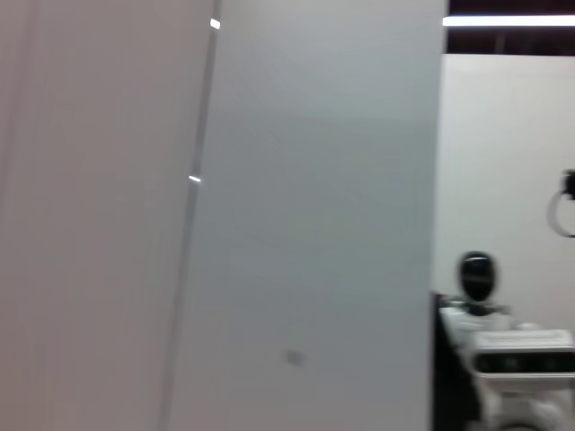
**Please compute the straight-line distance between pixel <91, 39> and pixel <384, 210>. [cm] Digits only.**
47.9

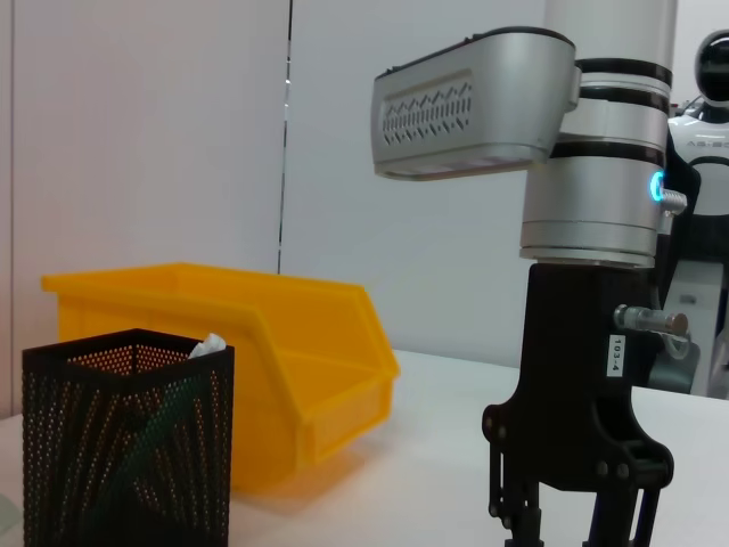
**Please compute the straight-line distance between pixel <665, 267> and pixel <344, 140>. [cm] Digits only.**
87.0

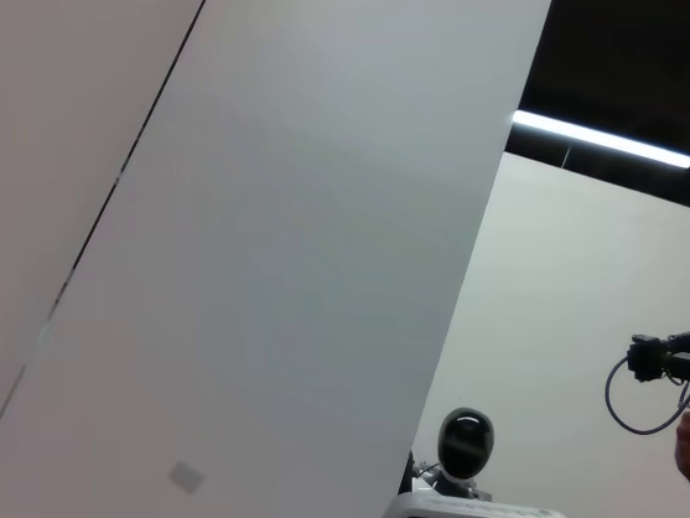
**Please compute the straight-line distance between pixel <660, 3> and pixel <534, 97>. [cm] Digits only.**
111.7

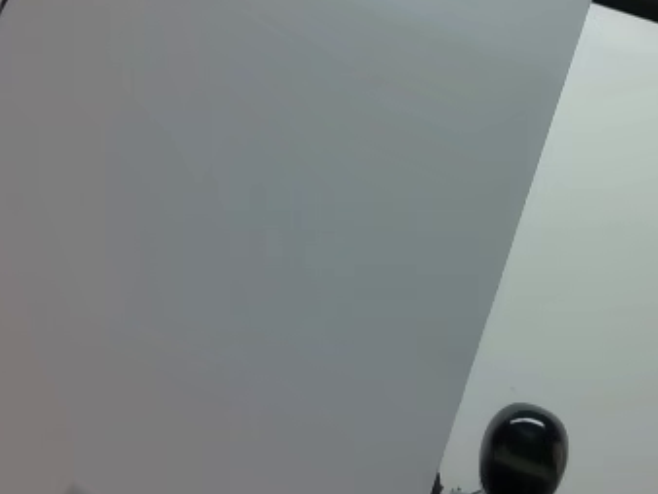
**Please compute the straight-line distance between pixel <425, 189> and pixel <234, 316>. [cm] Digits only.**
15.7

